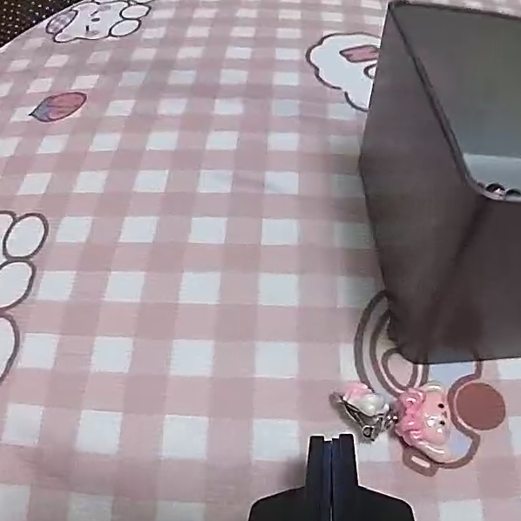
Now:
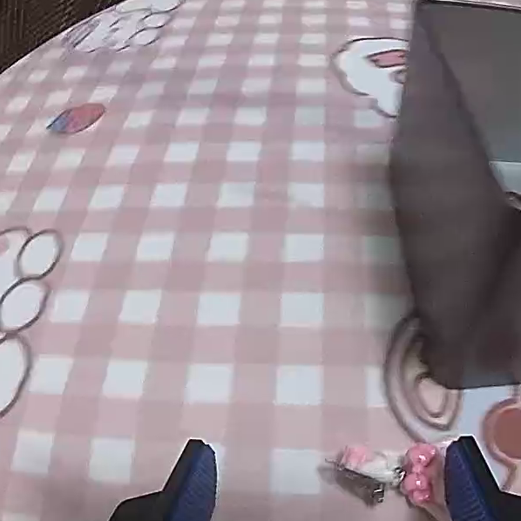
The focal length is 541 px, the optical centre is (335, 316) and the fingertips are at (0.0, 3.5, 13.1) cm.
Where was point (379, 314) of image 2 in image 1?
[351, 294]
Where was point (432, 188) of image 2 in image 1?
[402, 178]
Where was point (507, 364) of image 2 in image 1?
[471, 342]
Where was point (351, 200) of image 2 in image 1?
[325, 188]
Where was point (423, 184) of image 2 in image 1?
[393, 174]
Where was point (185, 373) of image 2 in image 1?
[169, 348]
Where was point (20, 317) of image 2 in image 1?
[7, 296]
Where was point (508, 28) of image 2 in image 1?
[478, 30]
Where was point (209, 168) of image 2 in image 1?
[189, 156]
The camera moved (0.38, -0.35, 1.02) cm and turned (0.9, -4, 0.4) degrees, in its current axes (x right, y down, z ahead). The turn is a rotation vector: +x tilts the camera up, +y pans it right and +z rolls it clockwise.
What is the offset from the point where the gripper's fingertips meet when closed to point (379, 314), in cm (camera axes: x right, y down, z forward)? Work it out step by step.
Same point in image 1: (351, 294)
Lens distortion: too large to triangulate
Depth ≈ 16.1 cm
Right of the camera = (x - centre x) × depth / focal length = (379 - 335) × 16.1 / 541 = 1.3 cm
Down from the camera = (y - centre y) × depth / focal length = (314 - 316) × 16.1 / 541 = -0.1 cm
Offset = (right, down, depth) - fingertips = (1.3, -0.1, 16.1) - (0.0, 3.5, 13.1) = (1.3, -3.6, 3.0) cm
Between the fingers? no
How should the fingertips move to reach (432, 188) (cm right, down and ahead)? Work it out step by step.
Same point in image 1: (402, 178)
Lens distortion: small
Corrected for the turn = (402, 178) rotated by (-0.9, 4, -0.4) degrees = (439, 185)
Parallax in x = 439 - 432 = 7 px, too small to triangulate
Depth ≈ 13.6 cm
Right of the camera = (x - centre x) × depth / focal length = (432 - 335) × 13.6 / 541 = 2.4 cm
Down from the camera = (y - centre y) × depth / focal length = (188 - 316) × 13.6 / 541 = -3.2 cm
Offset = (right, down, depth) - fingertips = (2.4, -3.2, 13.6) - (0.0, 3.5, 13.1) = (2.4, -6.7, 0.5) cm
Between the fingers? no
